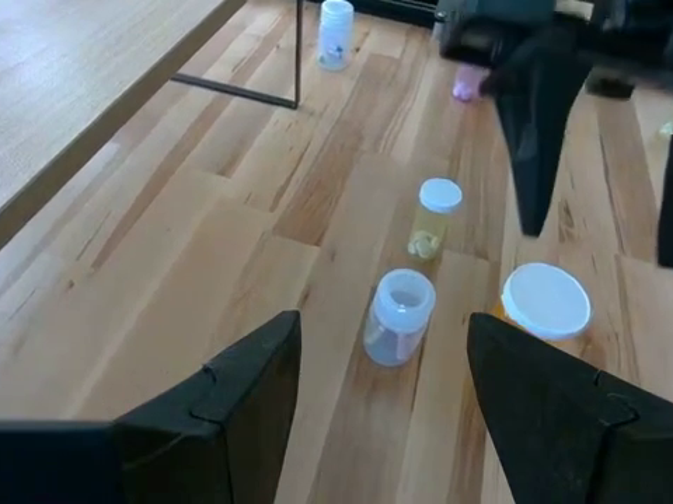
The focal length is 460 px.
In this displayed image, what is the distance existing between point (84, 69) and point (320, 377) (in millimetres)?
198

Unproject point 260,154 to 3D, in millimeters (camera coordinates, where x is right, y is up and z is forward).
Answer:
(-65, 84, 393)

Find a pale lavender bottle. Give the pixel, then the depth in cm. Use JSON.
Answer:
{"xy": [398, 310], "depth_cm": 23.9}

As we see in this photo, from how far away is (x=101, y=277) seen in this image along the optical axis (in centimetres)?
30.6

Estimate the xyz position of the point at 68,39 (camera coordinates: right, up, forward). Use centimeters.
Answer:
(-12.4, 9.8, 21.3)

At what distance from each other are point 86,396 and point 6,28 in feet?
0.626

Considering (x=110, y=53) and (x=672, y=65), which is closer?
(x=672, y=65)

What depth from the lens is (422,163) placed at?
0.401 meters

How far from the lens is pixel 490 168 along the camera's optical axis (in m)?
0.403

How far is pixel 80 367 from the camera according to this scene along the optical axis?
268 mm

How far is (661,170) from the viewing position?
0.420m

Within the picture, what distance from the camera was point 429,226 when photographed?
0.305 meters

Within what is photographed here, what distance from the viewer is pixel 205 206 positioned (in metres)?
0.352

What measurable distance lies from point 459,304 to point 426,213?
0.226 ft

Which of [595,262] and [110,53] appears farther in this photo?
[595,262]

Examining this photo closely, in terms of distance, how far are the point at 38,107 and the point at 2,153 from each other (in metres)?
0.028

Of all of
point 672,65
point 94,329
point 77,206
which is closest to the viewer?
point 672,65

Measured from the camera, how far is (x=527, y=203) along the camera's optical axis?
0.672 feet
